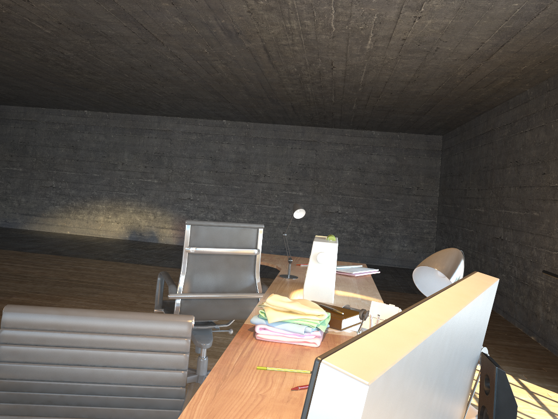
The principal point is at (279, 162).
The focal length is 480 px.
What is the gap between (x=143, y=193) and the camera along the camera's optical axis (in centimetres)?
991

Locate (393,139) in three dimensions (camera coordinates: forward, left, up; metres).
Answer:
(9.42, -2.23, 0.45)

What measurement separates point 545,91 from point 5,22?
5.18 m

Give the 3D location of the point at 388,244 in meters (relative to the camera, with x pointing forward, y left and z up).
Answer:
(9.30, -2.12, -1.57)

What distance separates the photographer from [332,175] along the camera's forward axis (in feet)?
31.2

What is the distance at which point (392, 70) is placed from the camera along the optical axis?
4901 millimetres

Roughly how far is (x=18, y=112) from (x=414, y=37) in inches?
367

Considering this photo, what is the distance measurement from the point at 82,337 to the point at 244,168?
8.49 m

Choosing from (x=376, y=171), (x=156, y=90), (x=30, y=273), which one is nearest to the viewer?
(x=30, y=273)

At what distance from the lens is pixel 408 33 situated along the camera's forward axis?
12.3 feet

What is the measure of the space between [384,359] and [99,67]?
620cm

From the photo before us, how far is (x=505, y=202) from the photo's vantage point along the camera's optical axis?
5.60 metres

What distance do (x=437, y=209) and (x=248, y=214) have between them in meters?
3.68

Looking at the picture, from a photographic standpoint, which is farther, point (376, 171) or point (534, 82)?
point (376, 171)

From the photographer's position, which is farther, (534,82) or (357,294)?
(534,82)

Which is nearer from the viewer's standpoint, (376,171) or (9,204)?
(376,171)

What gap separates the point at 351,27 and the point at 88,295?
358 centimetres

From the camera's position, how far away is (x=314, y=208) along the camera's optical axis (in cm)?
950

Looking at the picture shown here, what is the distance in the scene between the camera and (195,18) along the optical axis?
3.85 m

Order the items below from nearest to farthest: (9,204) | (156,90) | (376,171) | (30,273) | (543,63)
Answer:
1. (543,63)
2. (30,273)
3. (156,90)
4. (376,171)
5. (9,204)

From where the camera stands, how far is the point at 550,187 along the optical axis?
449 cm

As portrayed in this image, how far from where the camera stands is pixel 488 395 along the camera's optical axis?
63cm

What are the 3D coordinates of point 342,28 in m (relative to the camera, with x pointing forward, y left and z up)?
(3.78, -0.50, 1.06)
